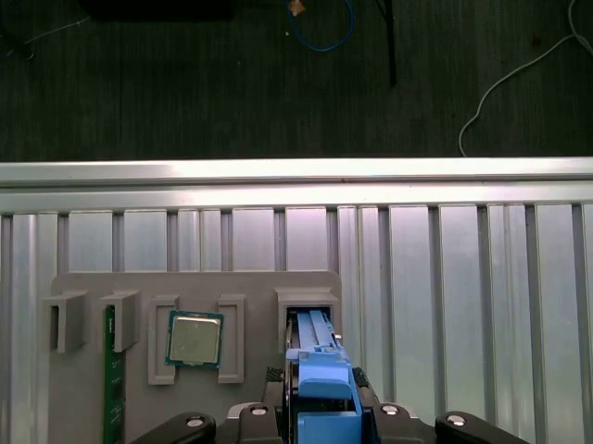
estimated 3D distance, the processor chip at (x=195, y=339) to the memory stick at (x=109, y=371) (cm): 6
the disk at (x=324, y=389) depth (from camera) (cm): 12
the holder at (x=186, y=288) distance to camera (cm): 26
the memory stick at (x=109, y=371) camera range (cm): 24
the processor chip at (x=195, y=339) distance from lens (cm): 25
depth of point (x=485, y=326) (cm): 28
range to point (x=86, y=345) (cm): 25
distance from camera to point (x=509, y=110) (cm): 117
